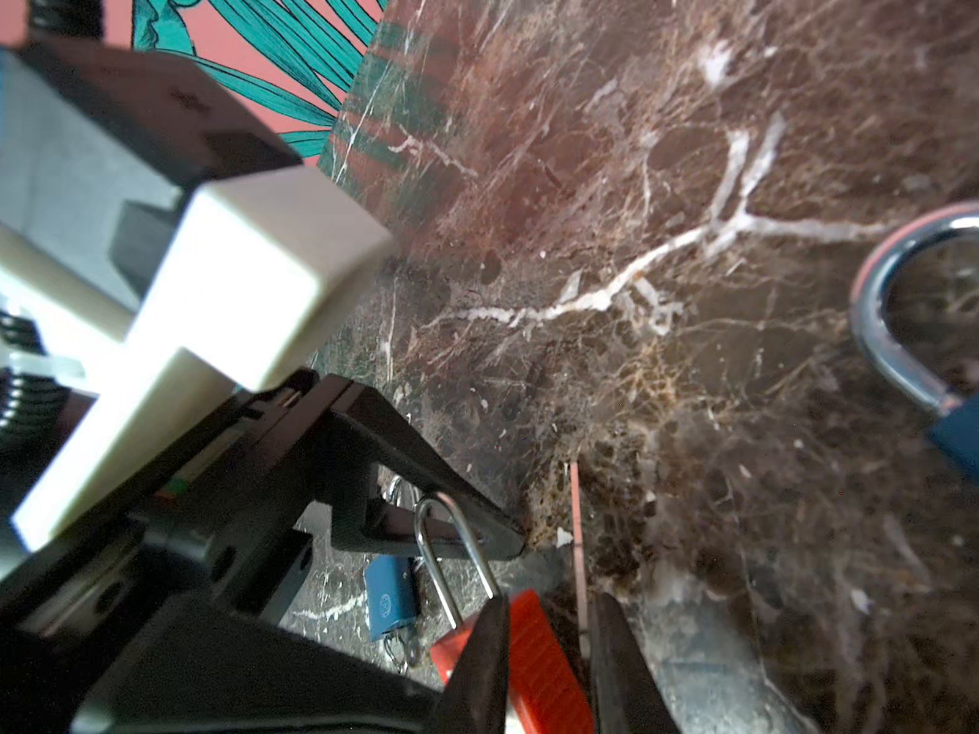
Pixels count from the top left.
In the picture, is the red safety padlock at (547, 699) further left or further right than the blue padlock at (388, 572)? Right.
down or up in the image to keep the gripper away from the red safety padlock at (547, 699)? Up.
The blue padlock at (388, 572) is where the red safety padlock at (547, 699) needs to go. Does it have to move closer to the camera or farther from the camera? Farther.
